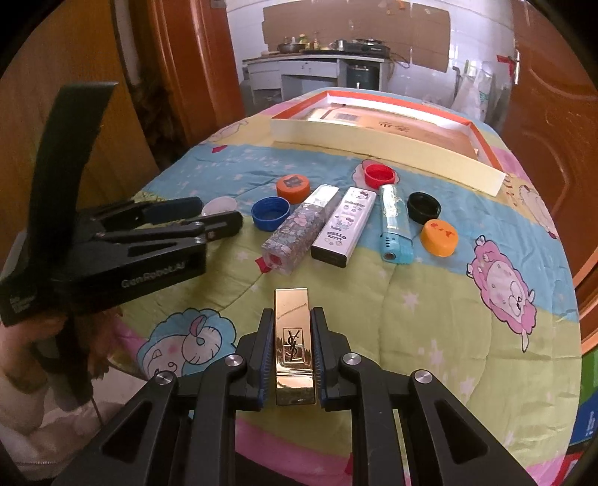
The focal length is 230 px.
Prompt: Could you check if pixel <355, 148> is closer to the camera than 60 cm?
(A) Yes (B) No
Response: (A)

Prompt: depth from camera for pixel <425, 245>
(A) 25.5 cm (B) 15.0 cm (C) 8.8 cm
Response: (B)

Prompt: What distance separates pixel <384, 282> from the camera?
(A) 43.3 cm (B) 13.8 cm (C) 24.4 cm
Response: (B)

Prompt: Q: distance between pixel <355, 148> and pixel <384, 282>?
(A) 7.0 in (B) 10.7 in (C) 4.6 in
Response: (A)

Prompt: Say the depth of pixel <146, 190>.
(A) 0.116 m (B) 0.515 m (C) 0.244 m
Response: (C)

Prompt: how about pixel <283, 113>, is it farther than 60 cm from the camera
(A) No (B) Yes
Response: (A)

